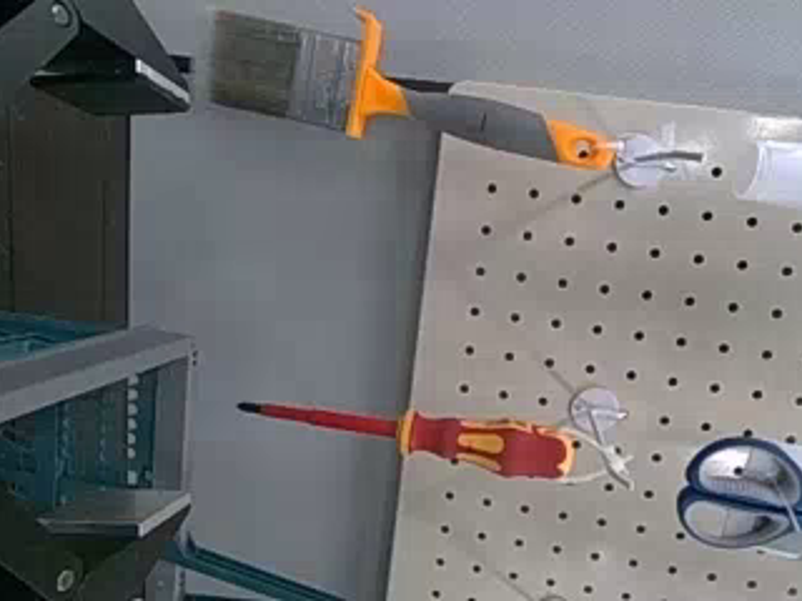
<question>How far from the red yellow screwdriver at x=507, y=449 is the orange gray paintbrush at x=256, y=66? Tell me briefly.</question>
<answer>Roughly 26.4 centimetres.</answer>
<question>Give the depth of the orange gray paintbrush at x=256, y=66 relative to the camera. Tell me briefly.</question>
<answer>Depth: 31.5 centimetres.</answer>
